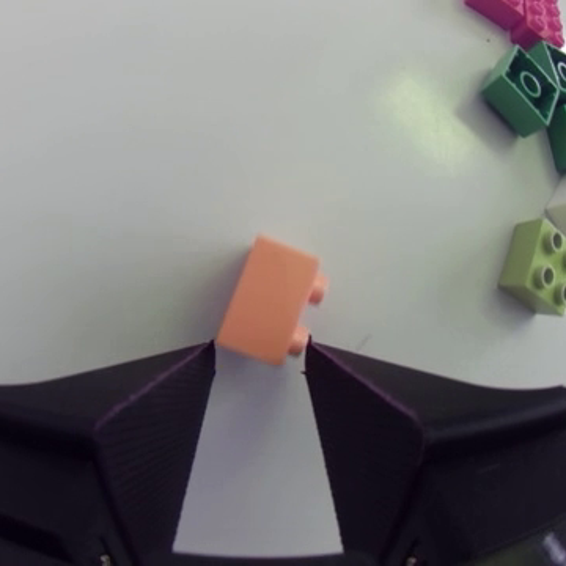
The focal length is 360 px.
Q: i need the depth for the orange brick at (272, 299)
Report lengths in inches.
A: 3.7 in
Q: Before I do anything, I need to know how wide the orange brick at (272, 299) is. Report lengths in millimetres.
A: 19 mm
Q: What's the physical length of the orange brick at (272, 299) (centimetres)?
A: 3.1 cm
